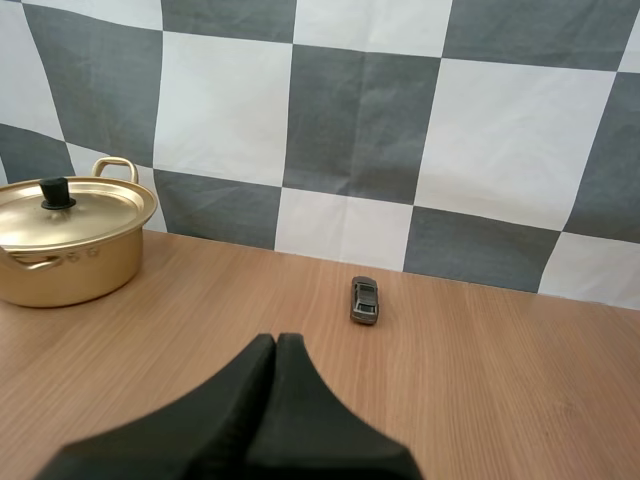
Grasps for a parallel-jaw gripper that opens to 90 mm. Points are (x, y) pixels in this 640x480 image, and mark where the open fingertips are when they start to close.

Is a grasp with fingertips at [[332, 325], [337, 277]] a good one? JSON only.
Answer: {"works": false, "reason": "misses"}

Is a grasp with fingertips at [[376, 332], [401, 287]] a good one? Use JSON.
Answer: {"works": false, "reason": "slips"}

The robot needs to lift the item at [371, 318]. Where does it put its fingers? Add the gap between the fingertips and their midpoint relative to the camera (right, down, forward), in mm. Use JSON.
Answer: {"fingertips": [[340, 300], [386, 306]], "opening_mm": 47, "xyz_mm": [41, 59, 389]}

